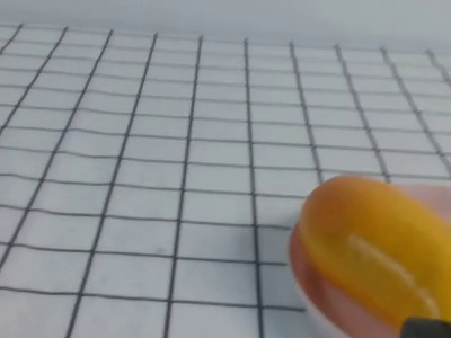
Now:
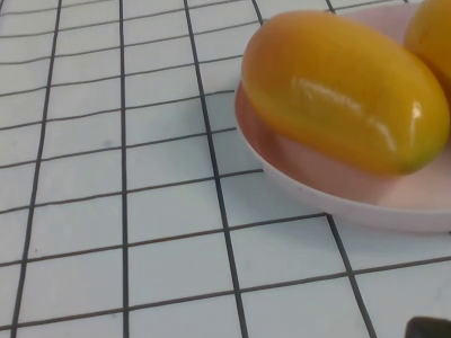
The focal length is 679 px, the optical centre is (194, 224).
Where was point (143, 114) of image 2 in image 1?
[197, 230]
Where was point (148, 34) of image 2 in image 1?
[211, 157]
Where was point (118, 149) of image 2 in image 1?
[170, 258]
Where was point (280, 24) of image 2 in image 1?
[344, 184]
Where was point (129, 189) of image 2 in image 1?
[174, 299]
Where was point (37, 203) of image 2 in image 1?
[86, 292]
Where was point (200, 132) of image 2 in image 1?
[249, 260]
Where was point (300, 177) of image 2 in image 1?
[339, 326]
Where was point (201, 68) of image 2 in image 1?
[257, 199]
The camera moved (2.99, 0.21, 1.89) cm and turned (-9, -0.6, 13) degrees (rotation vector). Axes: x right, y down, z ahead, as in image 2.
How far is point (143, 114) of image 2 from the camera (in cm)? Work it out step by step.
In image 1: (197, 230)
Lens distortion: small
Corrected for the turn = (197, 230) rotated by (9, 0.6, -13) degrees = (193, 122)
Disparity in x = 193 - 143 = 50 px
Pixels from centre = 193 - 194 = -1 px
Depth = (focal length × move right - pixels from centre × move ahead) / disparity = (679 × 2.99 - (-1) × 1.89) / 50 = (2030.21 - (-1.89)) / 50 = 2032.1 / 50 = 40.6 cm
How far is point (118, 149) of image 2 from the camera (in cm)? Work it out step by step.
In image 1: (170, 258)
Lens distortion: small
Corrected for the turn = (170, 258) rotated by (9, 0.6, -13) degrees = (173, 156)
Disparity in x = 173 - 118 = 55 px
Pixels from centre = 173 - 194 = -21 px
Depth = (focal length × move right - pixels from centre × move ahead) / disparity = (679 × 2.99 - (-21) × 1.89) / 55 = (2030.21 - (-39.69)) / 55 = 2069.9 / 55 = 37.6 cm
